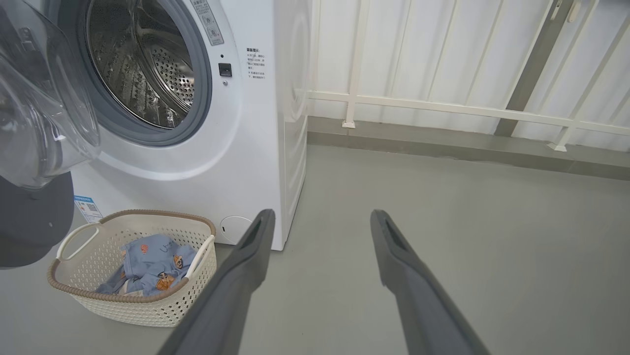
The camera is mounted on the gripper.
Operator: Determine whether the spot at (511, 239) or the spot at (485, 301) is closer to the camera.
Robot: spot at (485, 301)
Operator: Which one is closer up, the spot at (474, 24) or the spot at (82, 178)?
Robot: spot at (82, 178)
Operator: I'd like to know the distance between the spot at (474, 24) and the spot at (82, 178). In metres, please.
Robot: 1.488
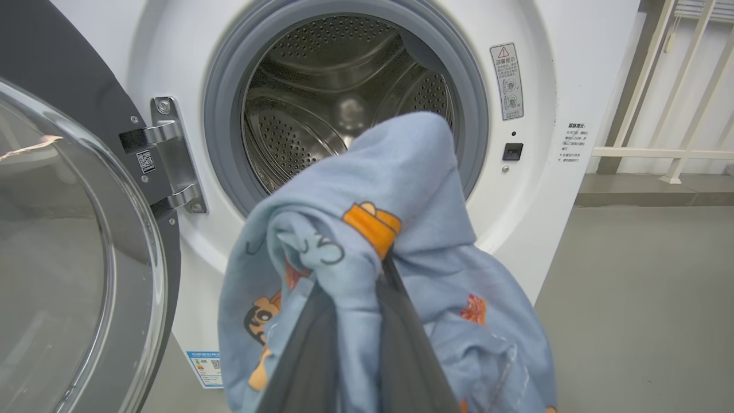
Operator: Determine whether the spot at (542, 244) or the spot at (61, 97) is closer to the camera.
Robot: spot at (61, 97)
Operator: Which one is closer up, the spot at (173, 242) or the spot at (632, 63)?
Robot: spot at (173, 242)
Operator: I'd like to know the distance between the spot at (632, 63) and the spot at (315, 144). In metres, please.
Robot: 1.394
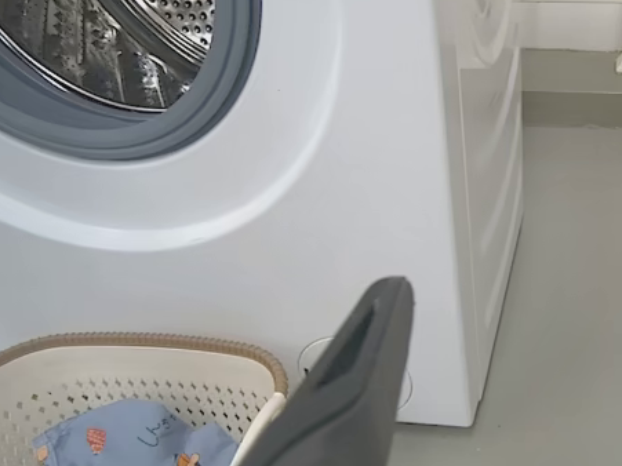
Operator: Determine whether the spot at (589, 200) or the spot at (148, 363) is closer to the camera.
Robot: spot at (148, 363)
Operator: Which one is closer up, the spot at (567, 83) or the spot at (120, 134)?
Robot: spot at (120, 134)
Operator: I'd like to know the distance between the spot at (567, 83) and the spot at (589, 200). In metres, please.
Robot: 0.289
